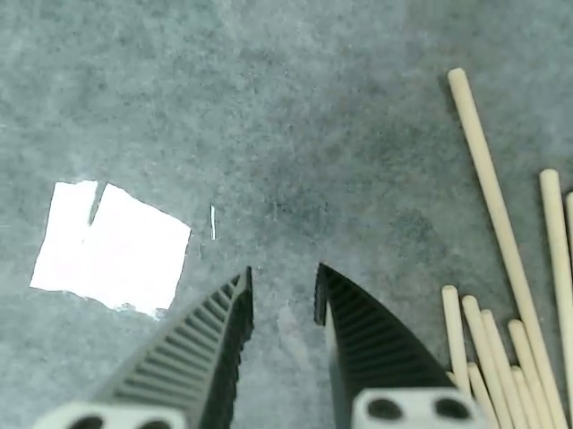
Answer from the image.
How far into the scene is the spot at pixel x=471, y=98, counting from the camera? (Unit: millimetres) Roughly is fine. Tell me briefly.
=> Around 147 millimeters.
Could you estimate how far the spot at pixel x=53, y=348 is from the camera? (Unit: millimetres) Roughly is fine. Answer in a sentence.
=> The spot at pixel x=53, y=348 sits about 163 millimeters away.
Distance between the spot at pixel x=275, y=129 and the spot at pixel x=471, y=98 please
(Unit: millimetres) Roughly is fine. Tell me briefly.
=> 72 millimeters or so.
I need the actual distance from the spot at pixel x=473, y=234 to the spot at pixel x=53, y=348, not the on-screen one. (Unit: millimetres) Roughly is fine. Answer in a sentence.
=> I get 174 millimeters.
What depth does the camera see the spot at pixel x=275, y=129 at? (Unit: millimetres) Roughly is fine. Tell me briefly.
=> Around 147 millimeters.
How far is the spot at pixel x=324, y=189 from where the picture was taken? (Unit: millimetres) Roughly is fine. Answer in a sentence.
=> The depth is 153 millimeters.
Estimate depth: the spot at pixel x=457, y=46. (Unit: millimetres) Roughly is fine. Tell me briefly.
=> 143 millimeters or so.
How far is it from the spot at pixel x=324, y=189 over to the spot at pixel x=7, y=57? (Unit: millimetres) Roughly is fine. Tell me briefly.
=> About 119 millimeters, straight-line.
